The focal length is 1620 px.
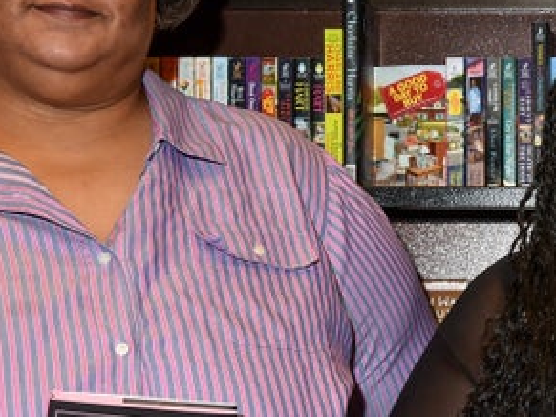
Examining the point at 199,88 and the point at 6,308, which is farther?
the point at 199,88

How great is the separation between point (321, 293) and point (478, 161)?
3.57 feet

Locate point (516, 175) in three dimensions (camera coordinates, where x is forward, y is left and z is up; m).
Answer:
(2.90, -0.43, 0.06)

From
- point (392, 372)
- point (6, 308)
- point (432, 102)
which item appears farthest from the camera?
point (432, 102)

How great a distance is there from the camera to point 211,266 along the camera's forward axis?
183 cm

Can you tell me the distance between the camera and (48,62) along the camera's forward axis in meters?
1.84

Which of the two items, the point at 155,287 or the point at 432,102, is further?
the point at 432,102

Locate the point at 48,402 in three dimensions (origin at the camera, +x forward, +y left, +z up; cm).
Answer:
(164, 23, -19)

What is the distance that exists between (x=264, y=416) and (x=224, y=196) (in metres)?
0.28

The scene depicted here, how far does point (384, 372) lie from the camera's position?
205 cm

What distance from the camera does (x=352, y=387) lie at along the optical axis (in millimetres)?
1896

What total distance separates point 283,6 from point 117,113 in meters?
1.28

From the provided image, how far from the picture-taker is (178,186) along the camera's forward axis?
1.89m

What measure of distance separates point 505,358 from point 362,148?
3.43 ft

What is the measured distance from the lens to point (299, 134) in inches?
81.0

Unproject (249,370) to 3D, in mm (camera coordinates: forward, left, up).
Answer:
(1765, 31, -174)

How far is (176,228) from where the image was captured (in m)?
1.84

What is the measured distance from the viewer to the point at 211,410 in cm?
159

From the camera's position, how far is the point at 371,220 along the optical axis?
2.02 m

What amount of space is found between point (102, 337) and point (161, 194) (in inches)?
8.1

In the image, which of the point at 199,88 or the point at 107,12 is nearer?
the point at 107,12

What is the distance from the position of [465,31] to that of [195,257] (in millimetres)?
1480

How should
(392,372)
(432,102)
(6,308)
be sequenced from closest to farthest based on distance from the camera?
1. (6,308)
2. (392,372)
3. (432,102)
